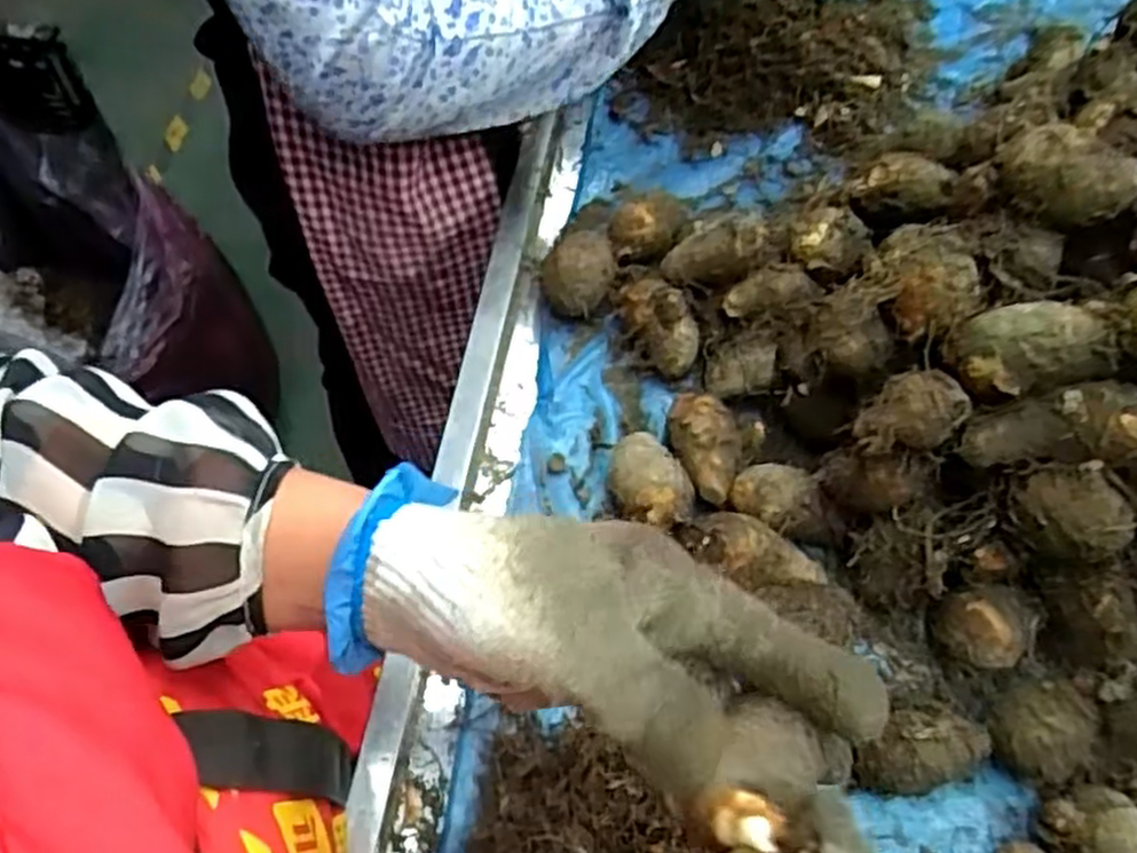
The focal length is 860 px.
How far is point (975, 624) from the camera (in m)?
0.433
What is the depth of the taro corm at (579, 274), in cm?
55.2
